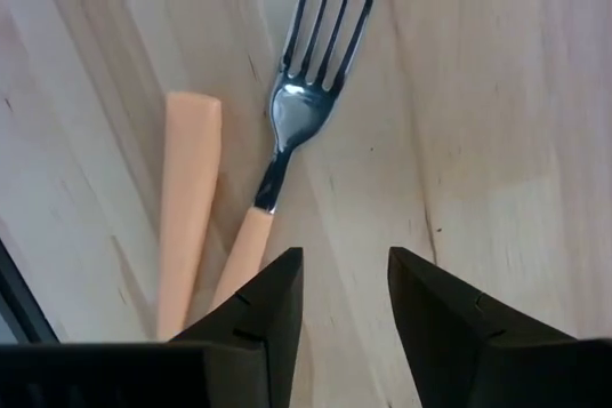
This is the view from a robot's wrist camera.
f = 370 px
the pale orange handle seen at x=192, y=109 breadth: 1.9 centimeters
the pale orange handle seen at x=192, y=109 camera range: 13.0 centimeters
